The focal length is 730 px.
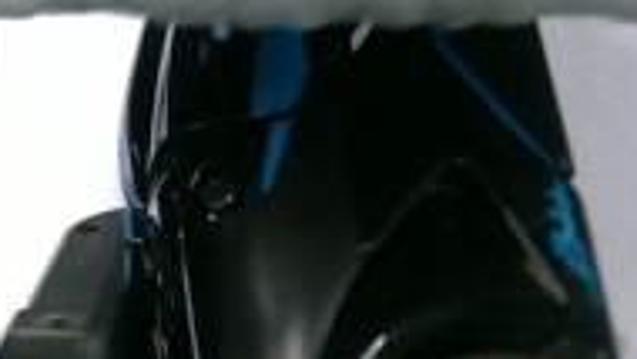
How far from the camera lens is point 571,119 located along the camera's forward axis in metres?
0.13

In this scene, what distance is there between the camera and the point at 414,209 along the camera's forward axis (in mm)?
72

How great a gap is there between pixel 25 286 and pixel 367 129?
79 mm

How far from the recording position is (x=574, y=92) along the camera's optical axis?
13.5cm

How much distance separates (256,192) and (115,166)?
0.222ft

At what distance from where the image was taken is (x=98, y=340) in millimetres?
68

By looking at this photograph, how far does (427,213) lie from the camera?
7.2 centimetres

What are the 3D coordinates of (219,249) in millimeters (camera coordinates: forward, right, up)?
(74, -10, -7)

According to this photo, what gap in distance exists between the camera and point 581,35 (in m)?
0.14

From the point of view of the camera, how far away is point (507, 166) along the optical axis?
0.248 feet

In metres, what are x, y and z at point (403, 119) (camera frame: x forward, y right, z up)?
(0.075, 0.008, 0.006)

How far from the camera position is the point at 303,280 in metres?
0.07

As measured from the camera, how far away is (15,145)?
0.14 metres

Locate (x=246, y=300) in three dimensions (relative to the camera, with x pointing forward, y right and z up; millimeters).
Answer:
(71, -7, -12)

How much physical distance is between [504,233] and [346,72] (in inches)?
0.87
